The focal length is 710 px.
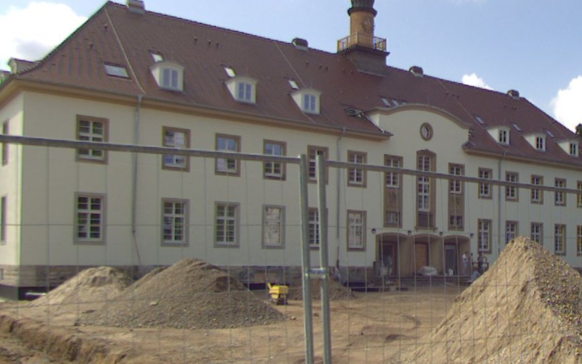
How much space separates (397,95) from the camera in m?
53.8

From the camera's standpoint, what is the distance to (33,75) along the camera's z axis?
37.3 metres

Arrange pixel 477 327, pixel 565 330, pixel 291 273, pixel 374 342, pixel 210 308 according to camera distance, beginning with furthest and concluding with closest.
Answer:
pixel 291 273
pixel 210 308
pixel 374 342
pixel 477 327
pixel 565 330

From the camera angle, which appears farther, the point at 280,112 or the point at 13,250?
the point at 280,112

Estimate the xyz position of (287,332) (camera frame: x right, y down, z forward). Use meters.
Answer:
(-0.06, 3.96, 19.57)

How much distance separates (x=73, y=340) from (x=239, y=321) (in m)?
4.64

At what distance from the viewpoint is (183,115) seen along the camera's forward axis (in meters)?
40.7

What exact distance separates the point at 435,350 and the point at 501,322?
202 cm

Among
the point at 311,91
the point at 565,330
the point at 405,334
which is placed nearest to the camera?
the point at 565,330

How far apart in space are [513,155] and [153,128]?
27201 millimetres

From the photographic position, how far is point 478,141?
172 ft

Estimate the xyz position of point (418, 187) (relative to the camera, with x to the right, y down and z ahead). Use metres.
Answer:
(8.80, 0.32, 48.56)

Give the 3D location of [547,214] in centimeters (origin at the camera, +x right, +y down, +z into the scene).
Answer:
(2062, 239, 5508)

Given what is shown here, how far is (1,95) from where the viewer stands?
39.1m

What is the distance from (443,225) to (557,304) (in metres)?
40.9

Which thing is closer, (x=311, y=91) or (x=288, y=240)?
(x=288, y=240)

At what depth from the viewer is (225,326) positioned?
2120cm

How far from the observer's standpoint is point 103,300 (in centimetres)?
2765

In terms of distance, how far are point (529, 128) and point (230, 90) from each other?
2873cm

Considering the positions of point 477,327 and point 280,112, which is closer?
point 477,327

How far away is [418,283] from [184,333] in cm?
2784

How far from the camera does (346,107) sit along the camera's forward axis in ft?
160

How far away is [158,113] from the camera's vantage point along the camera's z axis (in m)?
40.1
